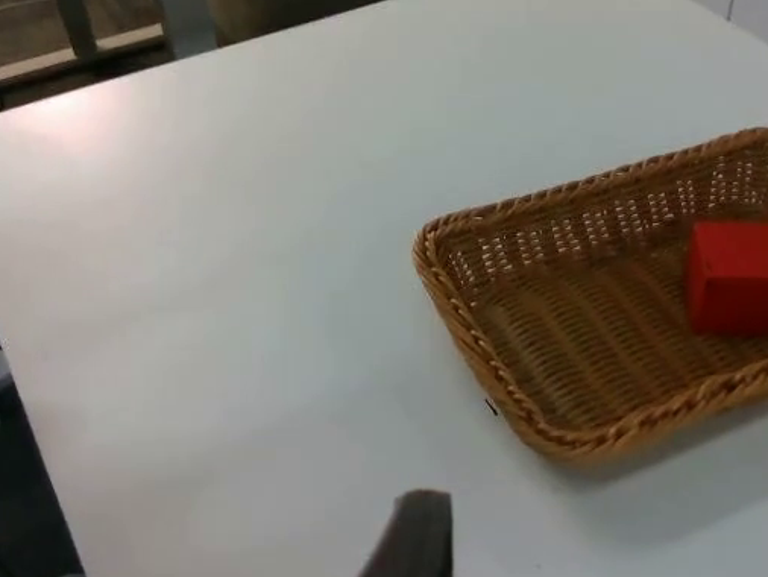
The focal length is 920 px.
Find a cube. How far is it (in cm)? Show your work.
Location: (735, 277)
Opposite edges: (738, 220), (738, 336)
Size in the image = 336 − 220 = 116 px
True size ≈ 7.0 cm
Depth = focal length × true size / size in the image = 920 × 7.0 / 116 = 55.5 cm
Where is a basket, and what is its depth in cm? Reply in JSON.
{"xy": [469, 340], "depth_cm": 50.4}
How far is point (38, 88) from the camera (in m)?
2.048
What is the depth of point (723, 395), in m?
0.481
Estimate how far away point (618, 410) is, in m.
0.531
